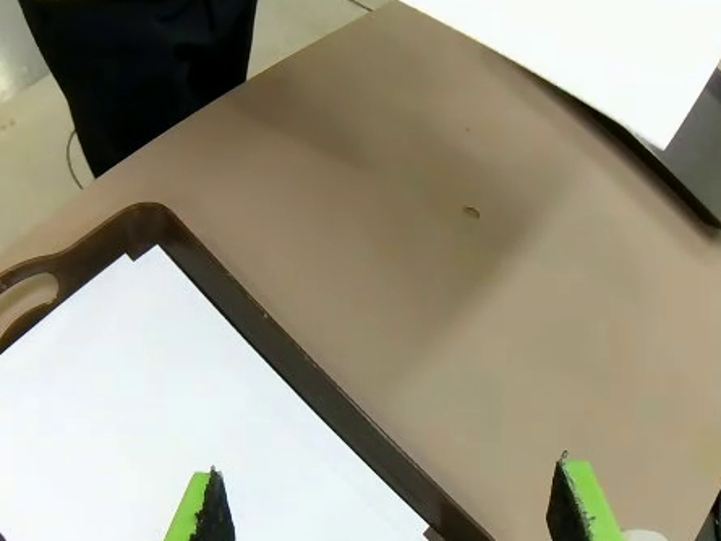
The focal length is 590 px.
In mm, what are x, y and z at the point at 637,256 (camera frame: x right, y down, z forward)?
(278, -16, 543)

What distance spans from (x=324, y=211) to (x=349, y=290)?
7.4 cm

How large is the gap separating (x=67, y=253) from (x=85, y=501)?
0.600 ft

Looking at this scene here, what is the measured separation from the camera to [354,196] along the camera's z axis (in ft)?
1.648

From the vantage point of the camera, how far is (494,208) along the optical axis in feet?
1.738

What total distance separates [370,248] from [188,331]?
162 millimetres

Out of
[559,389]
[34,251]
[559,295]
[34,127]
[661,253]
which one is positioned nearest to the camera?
[34,251]

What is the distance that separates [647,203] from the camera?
0.579 m

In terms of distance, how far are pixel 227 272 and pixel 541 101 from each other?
1.314 ft

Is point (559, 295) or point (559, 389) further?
point (559, 295)

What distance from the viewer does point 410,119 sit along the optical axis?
1.824 feet

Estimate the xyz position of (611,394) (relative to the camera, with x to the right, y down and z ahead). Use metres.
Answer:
(0.220, 0.107, 0.471)

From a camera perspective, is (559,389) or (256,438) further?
(559,389)

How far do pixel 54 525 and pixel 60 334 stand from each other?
0.141m

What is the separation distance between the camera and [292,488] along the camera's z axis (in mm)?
387

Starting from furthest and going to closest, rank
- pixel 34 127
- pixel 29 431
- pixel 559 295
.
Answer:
pixel 34 127
pixel 559 295
pixel 29 431

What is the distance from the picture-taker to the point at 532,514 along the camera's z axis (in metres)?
0.412

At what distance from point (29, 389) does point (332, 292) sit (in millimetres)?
246

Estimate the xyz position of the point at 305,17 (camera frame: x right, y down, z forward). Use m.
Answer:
(-0.195, -0.889, 1.914)

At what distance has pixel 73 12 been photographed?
0.509 metres

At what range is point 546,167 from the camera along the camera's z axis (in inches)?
22.33

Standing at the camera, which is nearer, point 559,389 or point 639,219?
point 559,389

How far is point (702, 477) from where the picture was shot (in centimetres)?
45.4
